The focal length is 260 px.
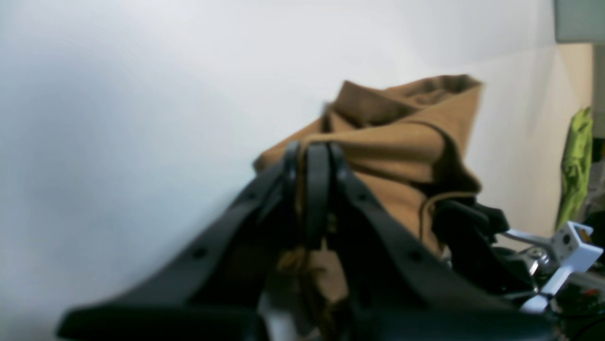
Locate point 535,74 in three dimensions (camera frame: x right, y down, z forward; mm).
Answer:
(394, -171, 438)

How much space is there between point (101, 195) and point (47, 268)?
35 mm

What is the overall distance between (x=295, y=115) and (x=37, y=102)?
0.118 meters

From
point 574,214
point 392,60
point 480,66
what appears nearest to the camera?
point 392,60

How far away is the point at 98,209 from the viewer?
0.110 m

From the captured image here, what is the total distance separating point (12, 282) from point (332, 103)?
0.178 m

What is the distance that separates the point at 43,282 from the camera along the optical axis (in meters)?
0.103

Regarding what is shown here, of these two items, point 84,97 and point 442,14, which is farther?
point 442,14

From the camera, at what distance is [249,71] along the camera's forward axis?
144mm

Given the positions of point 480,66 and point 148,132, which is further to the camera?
point 480,66

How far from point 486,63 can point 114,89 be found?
37.5 centimetres

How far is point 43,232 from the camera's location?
0.101 metres

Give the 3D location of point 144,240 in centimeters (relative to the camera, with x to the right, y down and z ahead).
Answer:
(-7.8, 3.2, 12.2)

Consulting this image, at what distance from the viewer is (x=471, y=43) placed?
0.927ft

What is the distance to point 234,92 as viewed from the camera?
0.462 feet

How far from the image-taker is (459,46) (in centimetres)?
26.8

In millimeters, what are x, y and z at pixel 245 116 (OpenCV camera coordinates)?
(-35, -32, 146)

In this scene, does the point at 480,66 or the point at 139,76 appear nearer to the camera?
the point at 139,76

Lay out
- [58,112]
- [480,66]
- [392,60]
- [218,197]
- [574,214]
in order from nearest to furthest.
[58,112] → [218,197] → [392,60] → [480,66] → [574,214]

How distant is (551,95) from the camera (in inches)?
20.62

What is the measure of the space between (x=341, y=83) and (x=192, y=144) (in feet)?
0.353

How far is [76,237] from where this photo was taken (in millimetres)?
107

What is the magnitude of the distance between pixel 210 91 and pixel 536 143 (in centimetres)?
63.5
